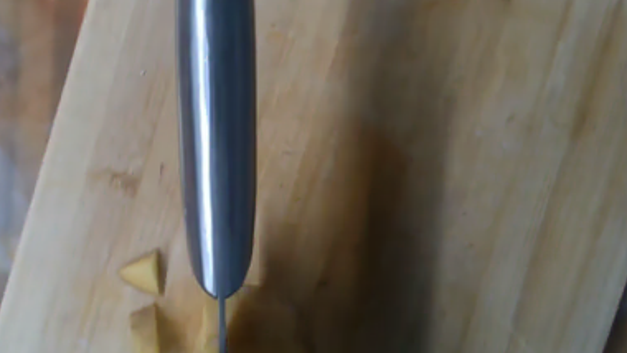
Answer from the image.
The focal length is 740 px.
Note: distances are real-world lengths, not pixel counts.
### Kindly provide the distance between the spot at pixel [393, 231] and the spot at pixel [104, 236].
5 inches

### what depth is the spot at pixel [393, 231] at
12 inches

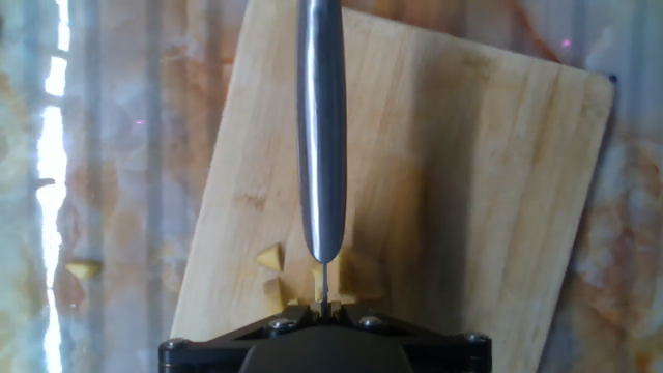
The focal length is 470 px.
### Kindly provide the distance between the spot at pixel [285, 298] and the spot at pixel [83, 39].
9 inches

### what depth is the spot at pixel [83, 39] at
12 inches

